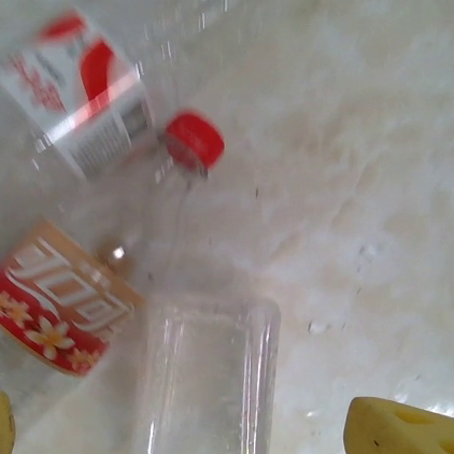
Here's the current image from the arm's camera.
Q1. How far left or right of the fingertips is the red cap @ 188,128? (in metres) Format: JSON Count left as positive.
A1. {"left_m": -0.004}

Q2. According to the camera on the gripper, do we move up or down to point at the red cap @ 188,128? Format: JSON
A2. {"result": "up"}

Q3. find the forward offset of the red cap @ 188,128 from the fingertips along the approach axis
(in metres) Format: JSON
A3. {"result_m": 0.133}

